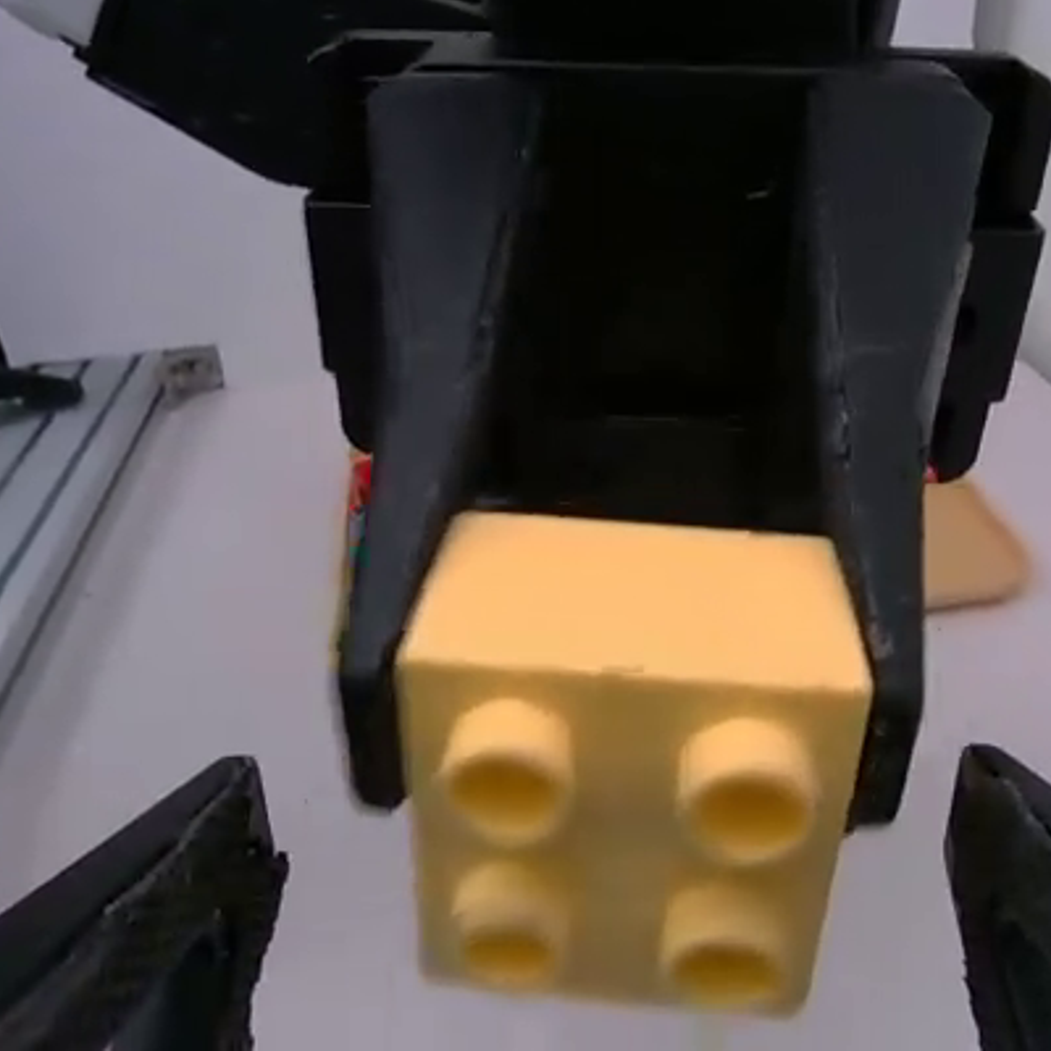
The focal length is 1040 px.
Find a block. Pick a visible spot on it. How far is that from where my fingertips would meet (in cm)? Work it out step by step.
Where the fingertips would meet: pixel (612, 810), depth ~ 9.5 cm
Block: pixel (634, 702), depth ~ 6.6 cm
Forward = object depth - fingertip depth = 6.6 - 9.5 = -2.9 cm
Right of the fingertips ~ 0.1 cm
Down from the fingertips ~ -1.7 cm
Straight-line distance = sqrt(forward**2 + right**2 + down**2) = sqrt((-2.9)**2 + 0.1**2 + (-1.7)**2) = 3.4 cm
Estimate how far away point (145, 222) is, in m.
0.80
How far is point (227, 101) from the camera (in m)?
0.20
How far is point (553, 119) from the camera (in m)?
0.12
